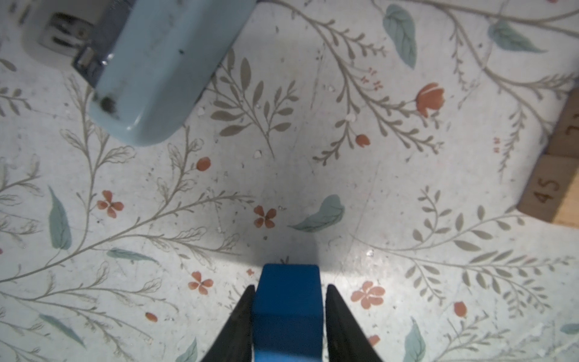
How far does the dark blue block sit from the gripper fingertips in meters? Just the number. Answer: 0.012
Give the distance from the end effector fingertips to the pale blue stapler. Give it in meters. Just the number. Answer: 0.099
